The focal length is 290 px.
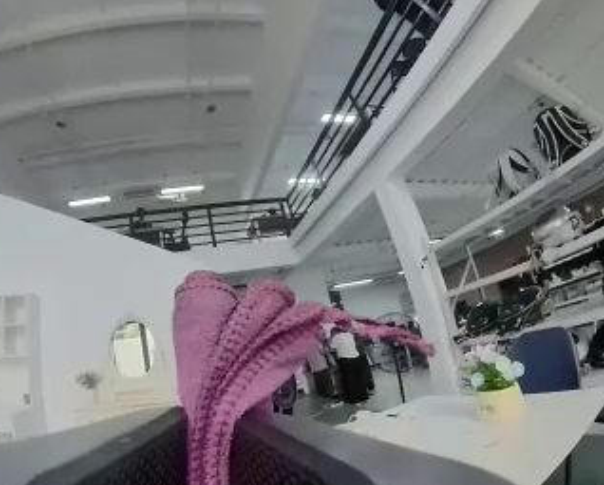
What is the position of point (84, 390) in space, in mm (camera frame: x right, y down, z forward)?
(-1988, 1433, 1978)

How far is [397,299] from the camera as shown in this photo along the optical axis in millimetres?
6888

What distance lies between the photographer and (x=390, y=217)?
116.73 inches

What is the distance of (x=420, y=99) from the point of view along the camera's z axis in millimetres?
2354

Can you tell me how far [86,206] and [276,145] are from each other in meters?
5.712

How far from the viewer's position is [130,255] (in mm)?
2711

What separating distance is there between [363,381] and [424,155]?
12.678 ft

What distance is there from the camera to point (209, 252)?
4.665m

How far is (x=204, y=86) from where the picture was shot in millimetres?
5499

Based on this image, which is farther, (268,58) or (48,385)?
(268,58)

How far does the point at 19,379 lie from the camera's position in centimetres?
166.7

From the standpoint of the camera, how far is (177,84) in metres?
5.233

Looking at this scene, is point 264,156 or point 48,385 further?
point 264,156

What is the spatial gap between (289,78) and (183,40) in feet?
7.041

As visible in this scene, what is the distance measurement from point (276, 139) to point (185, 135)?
2393 mm

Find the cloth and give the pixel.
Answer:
(219, 392)

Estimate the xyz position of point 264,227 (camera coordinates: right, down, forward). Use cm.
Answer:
(-70.4, -30.1, 559.1)

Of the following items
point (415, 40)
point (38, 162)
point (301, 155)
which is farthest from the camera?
point (301, 155)
